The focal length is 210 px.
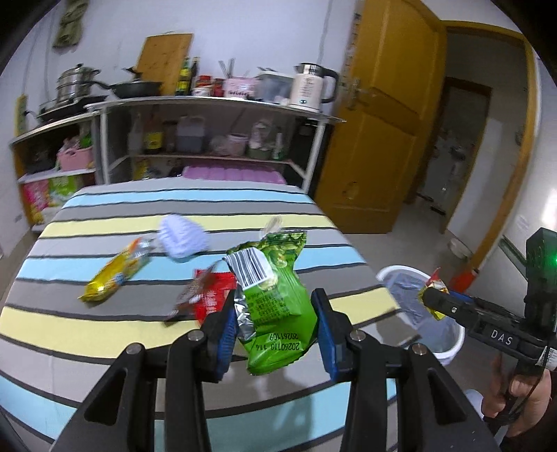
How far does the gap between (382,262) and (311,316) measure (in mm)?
1338

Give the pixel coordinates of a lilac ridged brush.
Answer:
[183,238]

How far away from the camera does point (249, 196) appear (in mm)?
448

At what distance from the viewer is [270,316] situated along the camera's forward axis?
3.69 inches

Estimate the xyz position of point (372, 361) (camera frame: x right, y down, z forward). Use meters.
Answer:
(0.033, 0.041, 0.058)

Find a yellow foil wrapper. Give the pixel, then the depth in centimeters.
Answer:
(115, 275), 18.9 centimeters

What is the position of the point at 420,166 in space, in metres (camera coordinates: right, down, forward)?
(1.914, -0.960, 2.227)

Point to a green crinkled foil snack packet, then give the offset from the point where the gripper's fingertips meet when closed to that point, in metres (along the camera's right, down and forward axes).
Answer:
(275, 306), offset (0.000, -0.004, -0.035)

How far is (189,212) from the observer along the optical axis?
35.7cm

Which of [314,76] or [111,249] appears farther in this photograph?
[314,76]

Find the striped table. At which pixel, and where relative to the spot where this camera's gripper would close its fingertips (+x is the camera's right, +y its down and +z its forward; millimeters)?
(104, 330), offset (-172, 58, 19)

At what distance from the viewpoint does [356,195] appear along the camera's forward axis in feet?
4.135

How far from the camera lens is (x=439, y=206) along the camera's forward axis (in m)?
2.685

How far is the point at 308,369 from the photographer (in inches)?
6.90

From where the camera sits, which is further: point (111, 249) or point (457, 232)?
point (457, 232)

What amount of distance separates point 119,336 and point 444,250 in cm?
235.6

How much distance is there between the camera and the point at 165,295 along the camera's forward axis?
0.695 ft

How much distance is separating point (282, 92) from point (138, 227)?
1.002m

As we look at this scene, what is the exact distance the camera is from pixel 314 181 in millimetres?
1191

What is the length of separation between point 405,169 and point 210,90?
52.28 inches

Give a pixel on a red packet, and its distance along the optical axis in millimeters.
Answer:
(209, 299), 196 millimeters

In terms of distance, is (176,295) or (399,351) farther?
(176,295)
